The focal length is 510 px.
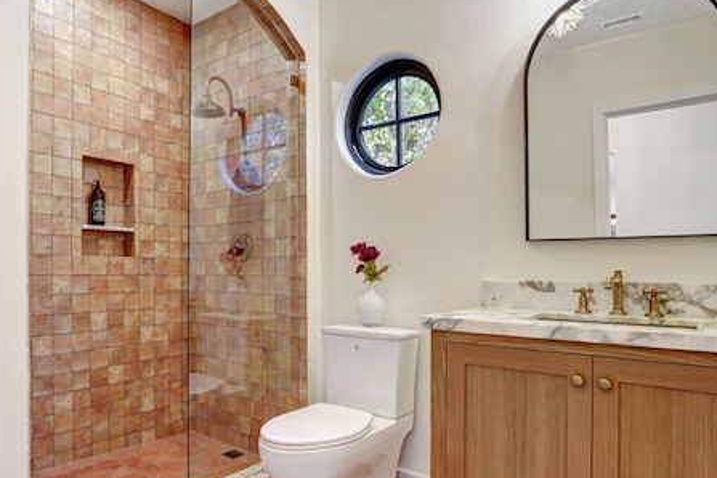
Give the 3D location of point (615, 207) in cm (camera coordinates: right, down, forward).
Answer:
(92, -11, 196)

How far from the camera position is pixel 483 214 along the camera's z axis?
2224mm

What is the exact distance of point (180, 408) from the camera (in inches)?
122

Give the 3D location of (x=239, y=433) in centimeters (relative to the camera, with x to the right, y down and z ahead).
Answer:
(-58, 95, 239)

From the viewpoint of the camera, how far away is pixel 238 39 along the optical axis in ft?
8.36

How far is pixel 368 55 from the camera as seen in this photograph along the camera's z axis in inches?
103

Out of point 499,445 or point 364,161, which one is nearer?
point 499,445

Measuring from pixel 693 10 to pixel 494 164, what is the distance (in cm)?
79

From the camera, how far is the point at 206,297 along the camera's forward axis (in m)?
2.48

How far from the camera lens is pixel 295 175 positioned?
2.64 metres

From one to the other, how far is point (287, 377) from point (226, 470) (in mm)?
524

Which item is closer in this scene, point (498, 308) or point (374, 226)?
point (498, 308)

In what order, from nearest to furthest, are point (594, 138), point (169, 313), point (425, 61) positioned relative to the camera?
1. point (594, 138)
2. point (425, 61)
3. point (169, 313)

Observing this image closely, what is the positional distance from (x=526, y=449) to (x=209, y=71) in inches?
83.4

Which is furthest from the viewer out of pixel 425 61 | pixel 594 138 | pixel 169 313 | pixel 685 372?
pixel 169 313

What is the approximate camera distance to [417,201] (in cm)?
240

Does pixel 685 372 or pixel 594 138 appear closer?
pixel 685 372

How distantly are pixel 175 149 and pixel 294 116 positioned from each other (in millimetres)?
980

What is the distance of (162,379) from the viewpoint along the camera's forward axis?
3.03 meters

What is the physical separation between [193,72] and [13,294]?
1395mm

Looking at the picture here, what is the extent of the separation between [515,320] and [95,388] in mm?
2301

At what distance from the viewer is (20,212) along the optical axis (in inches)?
59.0

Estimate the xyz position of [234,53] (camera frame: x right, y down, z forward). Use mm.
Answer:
(-620, -915, 2552)
